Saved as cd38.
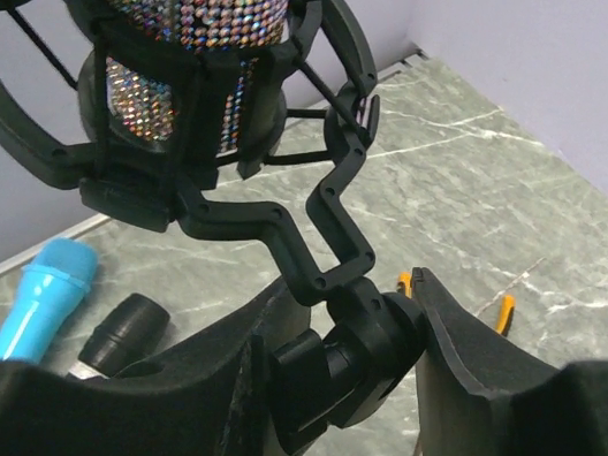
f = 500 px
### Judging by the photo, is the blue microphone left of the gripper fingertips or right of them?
Left.

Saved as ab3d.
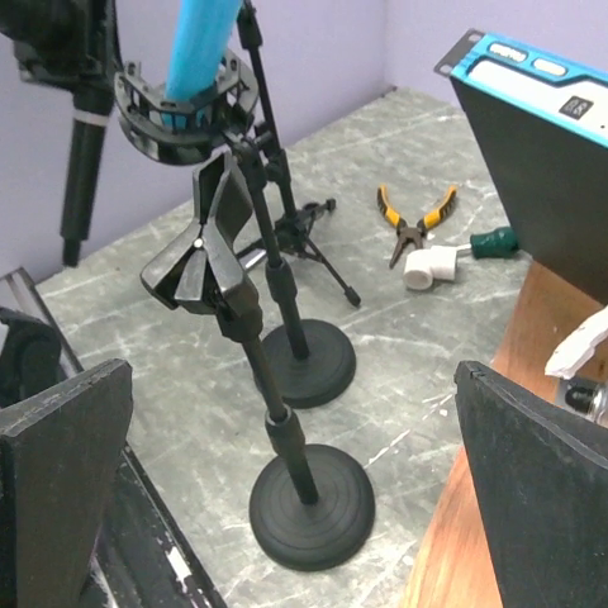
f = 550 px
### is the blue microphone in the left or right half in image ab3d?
Left.

